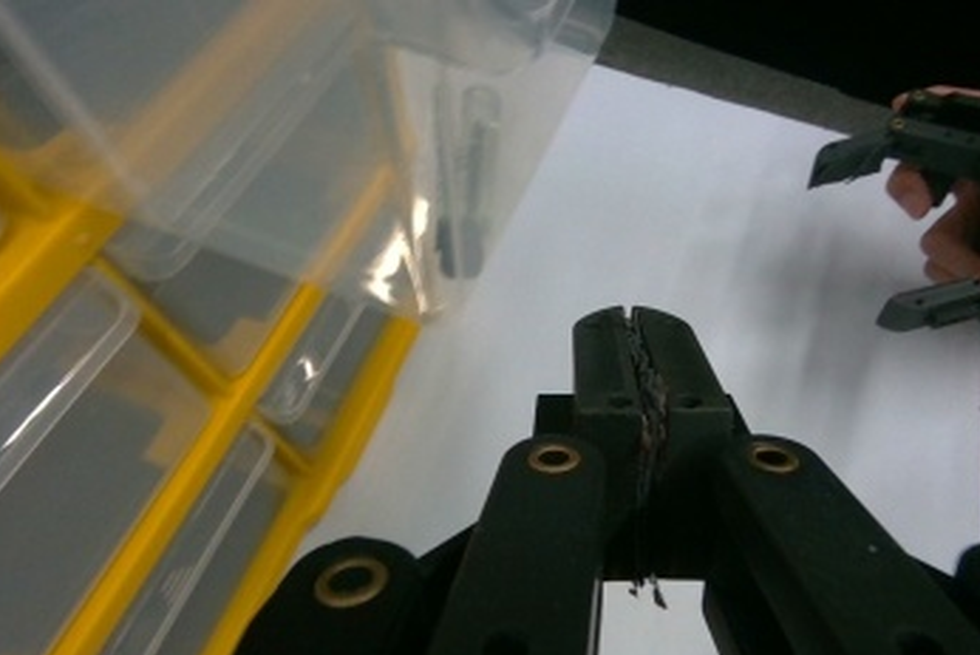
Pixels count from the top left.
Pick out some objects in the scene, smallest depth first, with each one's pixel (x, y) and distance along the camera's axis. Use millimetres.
1. clear plastic bin: [228, 310]; 200 mm
2. clear plastic bin: [304, 370]; 244 mm
3. clear plastic bin: [307, 432]; 282 mm

